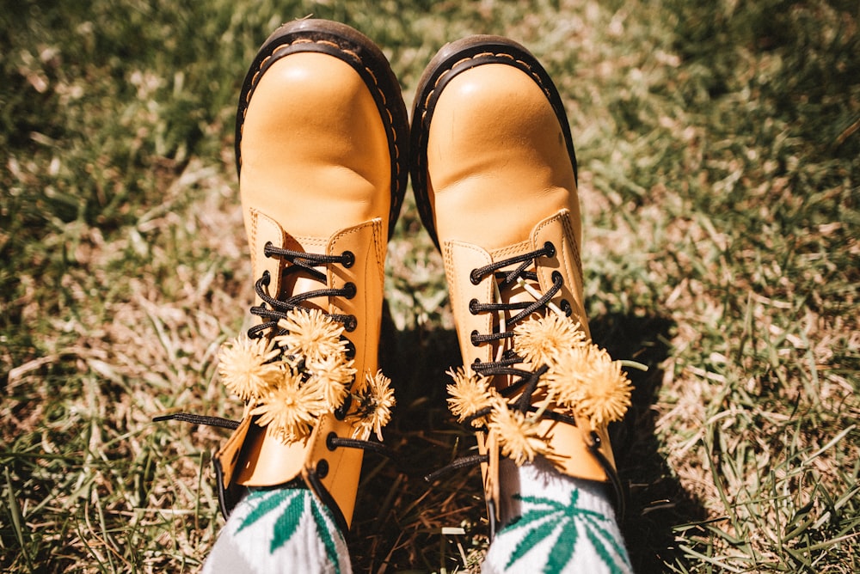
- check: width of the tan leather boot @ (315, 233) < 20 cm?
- Yep.
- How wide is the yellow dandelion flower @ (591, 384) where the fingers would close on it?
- 4.2 cm.
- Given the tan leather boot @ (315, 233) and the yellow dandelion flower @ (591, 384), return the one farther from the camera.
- The tan leather boot.
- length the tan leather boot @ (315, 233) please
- 28.2 cm.
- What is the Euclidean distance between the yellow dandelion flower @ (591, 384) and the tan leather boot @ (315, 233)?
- 18.6 cm.
